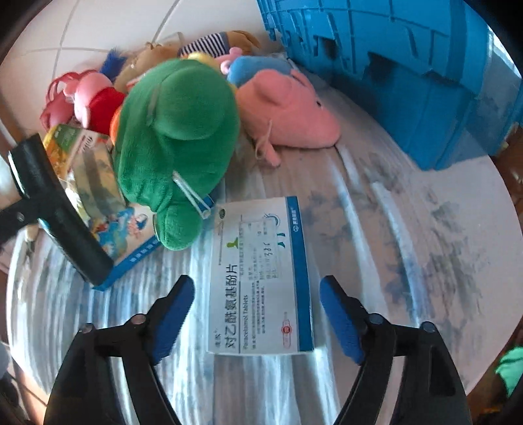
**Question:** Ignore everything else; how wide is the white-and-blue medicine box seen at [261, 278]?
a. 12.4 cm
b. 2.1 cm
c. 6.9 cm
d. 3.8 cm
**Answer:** c.

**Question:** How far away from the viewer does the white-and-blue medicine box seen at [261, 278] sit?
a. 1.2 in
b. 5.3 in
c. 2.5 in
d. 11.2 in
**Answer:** b.

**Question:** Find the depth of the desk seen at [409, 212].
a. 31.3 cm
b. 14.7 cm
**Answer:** b.

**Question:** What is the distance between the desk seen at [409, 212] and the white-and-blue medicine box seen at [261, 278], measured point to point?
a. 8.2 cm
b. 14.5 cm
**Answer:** b.

